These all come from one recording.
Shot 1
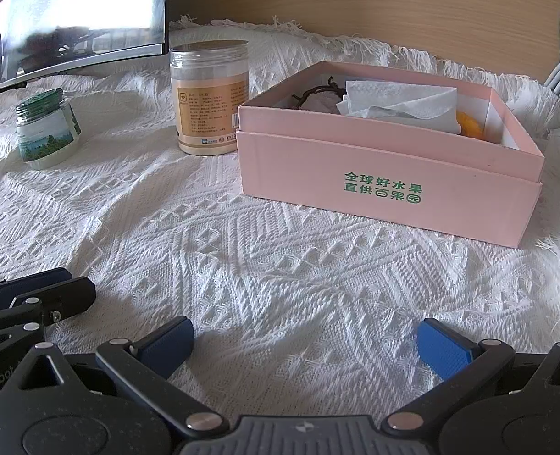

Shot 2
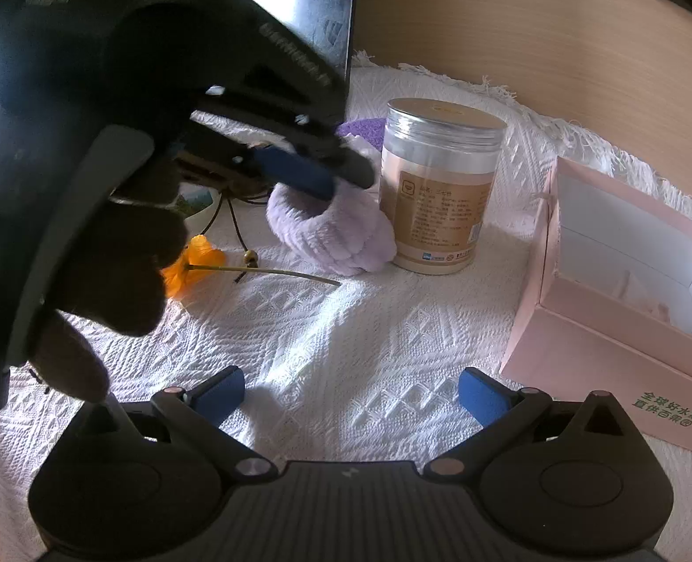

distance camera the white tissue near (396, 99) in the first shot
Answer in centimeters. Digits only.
24.3
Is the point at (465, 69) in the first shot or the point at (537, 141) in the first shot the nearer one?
point at (537, 141) in the first shot
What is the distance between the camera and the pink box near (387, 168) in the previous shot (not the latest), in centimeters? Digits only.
19.8
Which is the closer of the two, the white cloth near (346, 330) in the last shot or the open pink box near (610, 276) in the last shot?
white cloth
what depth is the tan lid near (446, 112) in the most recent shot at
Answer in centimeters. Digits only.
16.4
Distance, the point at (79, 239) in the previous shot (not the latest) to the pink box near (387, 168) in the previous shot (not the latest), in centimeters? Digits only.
21.3
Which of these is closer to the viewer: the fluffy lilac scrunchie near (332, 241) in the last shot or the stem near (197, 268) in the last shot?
fluffy lilac scrunchie
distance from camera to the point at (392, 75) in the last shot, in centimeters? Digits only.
32.9
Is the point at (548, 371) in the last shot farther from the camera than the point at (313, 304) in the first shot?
No.
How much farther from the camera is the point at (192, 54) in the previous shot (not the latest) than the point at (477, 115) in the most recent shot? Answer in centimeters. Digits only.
9.2
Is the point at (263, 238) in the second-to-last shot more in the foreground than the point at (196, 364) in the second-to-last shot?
No.
